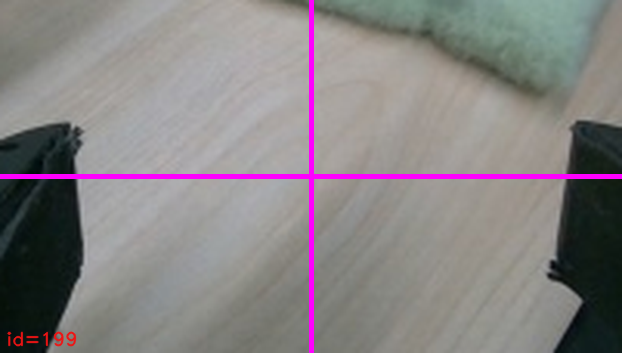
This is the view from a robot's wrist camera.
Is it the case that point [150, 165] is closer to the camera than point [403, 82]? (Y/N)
Y.
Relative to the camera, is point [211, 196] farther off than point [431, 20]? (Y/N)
N.
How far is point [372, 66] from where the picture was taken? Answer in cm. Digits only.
16.0
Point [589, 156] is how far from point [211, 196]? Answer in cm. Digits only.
7.3
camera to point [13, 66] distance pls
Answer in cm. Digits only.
13.8
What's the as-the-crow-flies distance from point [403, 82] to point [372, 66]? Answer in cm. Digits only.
0.8
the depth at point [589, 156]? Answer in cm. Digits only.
9.0
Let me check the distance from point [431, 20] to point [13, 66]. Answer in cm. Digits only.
9.7
